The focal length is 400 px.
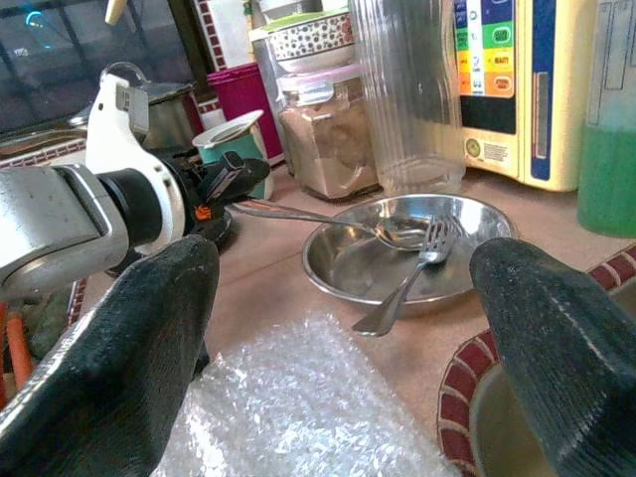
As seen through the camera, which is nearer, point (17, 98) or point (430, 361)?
point (430, 361)

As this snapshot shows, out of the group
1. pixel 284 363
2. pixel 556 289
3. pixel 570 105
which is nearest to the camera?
pixel 556 289

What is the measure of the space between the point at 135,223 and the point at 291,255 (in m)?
0.183

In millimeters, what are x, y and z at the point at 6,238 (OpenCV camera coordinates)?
(-138, 1, 176)

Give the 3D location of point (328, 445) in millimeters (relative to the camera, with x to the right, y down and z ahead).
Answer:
(6, 100, 189)

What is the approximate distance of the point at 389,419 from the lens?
0.192 metres

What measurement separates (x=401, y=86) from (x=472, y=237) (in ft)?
0.533

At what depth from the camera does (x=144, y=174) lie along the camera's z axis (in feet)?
0.799

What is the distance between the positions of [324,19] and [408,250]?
0.792 ft

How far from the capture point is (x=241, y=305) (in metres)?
0.337

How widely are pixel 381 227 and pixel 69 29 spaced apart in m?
0.849

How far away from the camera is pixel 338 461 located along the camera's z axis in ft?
0.593

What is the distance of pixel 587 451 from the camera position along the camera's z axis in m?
0.060

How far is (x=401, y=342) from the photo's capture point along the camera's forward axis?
259 mm

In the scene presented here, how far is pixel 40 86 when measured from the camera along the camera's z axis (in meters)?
0.865

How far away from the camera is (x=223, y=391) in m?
0.237

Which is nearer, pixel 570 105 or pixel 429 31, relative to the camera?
pixel 570 105
